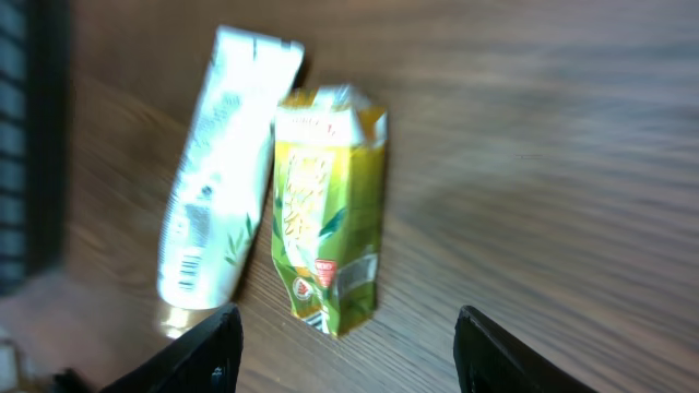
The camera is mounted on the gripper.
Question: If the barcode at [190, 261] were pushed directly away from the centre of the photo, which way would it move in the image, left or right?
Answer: left

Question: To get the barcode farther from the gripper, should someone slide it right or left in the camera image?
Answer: left

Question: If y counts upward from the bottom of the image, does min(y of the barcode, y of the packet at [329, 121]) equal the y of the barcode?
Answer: yes

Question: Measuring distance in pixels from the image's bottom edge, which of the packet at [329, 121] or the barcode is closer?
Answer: the barcode

